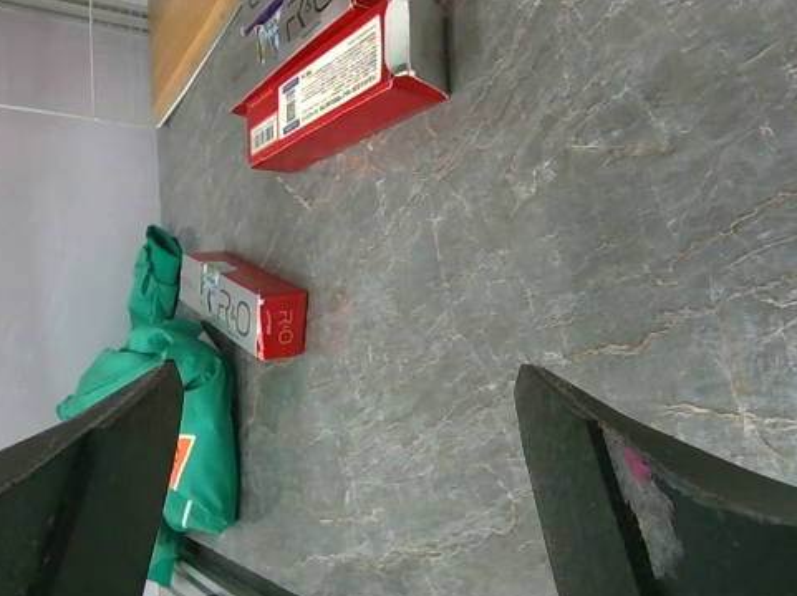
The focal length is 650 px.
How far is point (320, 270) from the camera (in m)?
0.468
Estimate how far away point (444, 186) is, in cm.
35.1
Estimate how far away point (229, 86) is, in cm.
62.4
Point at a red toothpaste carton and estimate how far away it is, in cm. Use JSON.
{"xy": [257, 308], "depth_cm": 46.5}
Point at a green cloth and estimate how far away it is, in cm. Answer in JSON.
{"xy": [202, 490], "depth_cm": 57.5}
